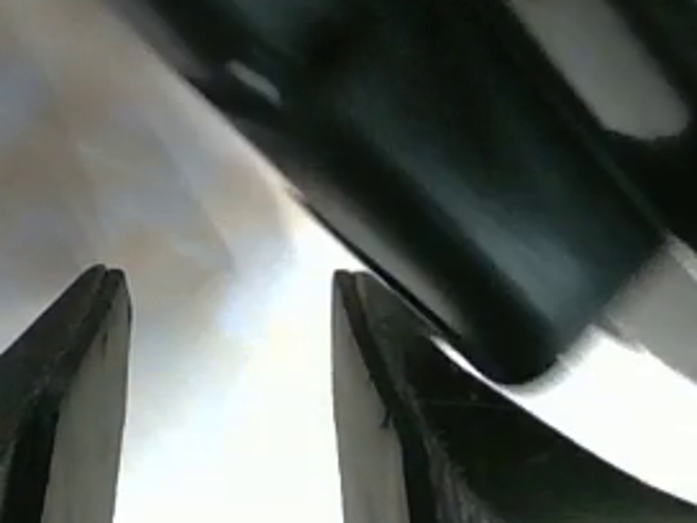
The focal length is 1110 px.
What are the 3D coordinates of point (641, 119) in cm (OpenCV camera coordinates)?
(2.6, -1.3, 10.1)

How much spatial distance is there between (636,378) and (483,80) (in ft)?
0.384

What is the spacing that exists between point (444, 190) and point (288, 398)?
68mm

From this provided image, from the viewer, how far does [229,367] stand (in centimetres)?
16.8

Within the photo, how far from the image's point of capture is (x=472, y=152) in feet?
0.369

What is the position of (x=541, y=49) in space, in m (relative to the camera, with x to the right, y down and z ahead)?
(0.017, -0.019, 0.101)

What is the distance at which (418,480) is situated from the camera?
0.293ft

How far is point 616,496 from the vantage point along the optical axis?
0.079m

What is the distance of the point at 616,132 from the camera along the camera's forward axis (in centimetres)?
10.4

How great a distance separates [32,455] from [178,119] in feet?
0.250

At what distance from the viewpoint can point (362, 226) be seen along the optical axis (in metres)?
0.122

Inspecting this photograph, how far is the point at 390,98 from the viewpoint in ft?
0.362

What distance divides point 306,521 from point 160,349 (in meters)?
0.041

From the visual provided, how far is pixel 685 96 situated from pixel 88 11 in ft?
0.265

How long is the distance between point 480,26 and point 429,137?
1.3 cm

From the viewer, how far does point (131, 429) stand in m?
0.163

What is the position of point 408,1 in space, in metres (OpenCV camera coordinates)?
(0.006, -0.025, 0.104)

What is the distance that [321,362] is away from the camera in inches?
6.93
